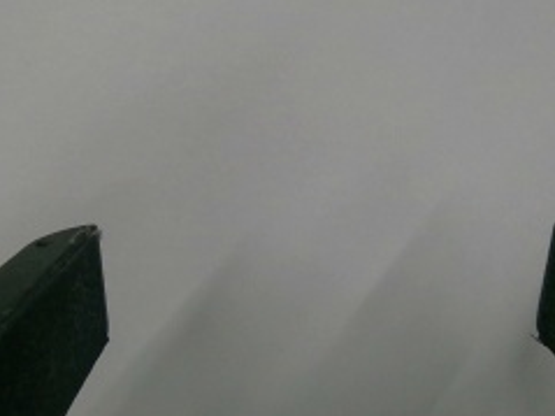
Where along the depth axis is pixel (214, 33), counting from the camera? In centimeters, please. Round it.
16
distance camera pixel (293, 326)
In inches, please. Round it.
5
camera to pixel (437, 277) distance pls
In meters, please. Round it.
0.12
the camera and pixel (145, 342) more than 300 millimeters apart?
no
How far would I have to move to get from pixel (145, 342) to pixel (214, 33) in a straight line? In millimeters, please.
99
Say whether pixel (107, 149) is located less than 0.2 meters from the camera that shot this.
yes
